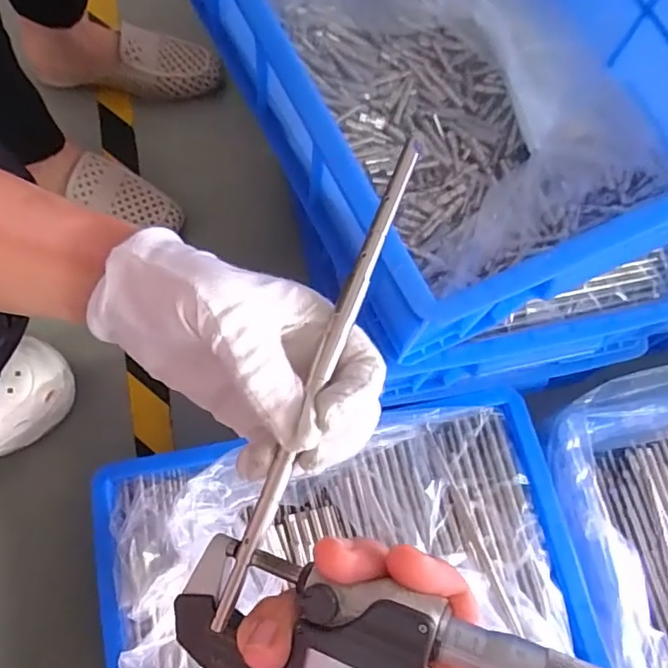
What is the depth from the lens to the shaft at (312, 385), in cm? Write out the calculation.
Edges: (415, 142), (215, 632)
Physical span parallel to the image plane ~ 20.6 cm
Span in the image = sqrt((415 - 215)**2 + (632 - 142)**2) = 529 px
Focal length ~ 550 px
Depth = focal length * physical span / span in the image = 550 * 20.6 / 529 = 21.4 cm
